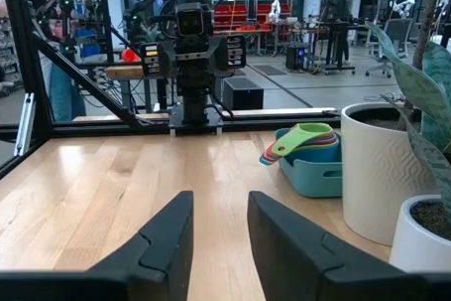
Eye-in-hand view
(1) need to line the fingers up with the large white pot at <381, 171>, which way, left or right?
Solution: Right
(2) How much farther forward along the gripper's pointing direction is the teal basket at <312, 179> than the fingertips?
Solution: 12.5 inches
(3) Straight-line distance, gripper fingertips to the measuring cups at <301, 135>?
Solution: 15.9 inches
(4) I'm aiming for the teal basket at <312, 179>: left or right from here?
Solution: Right
